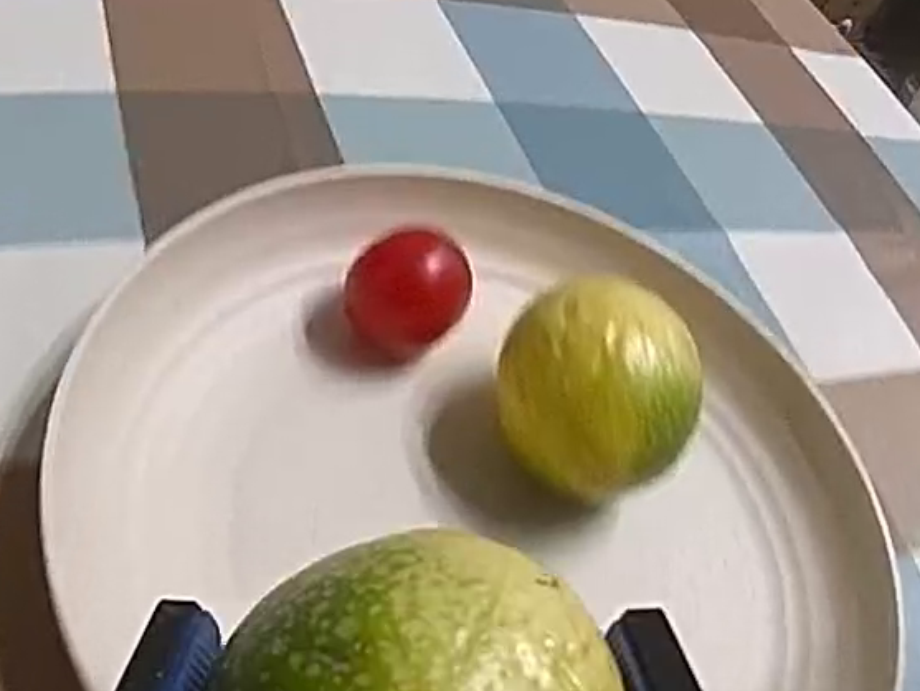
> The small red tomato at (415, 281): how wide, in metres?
around 0.032 metres
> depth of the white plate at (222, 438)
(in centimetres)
around 22.2 centimetres
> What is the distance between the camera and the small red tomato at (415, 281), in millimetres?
around 234 millimetres
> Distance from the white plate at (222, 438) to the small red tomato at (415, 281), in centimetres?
around 5.7 centimetres
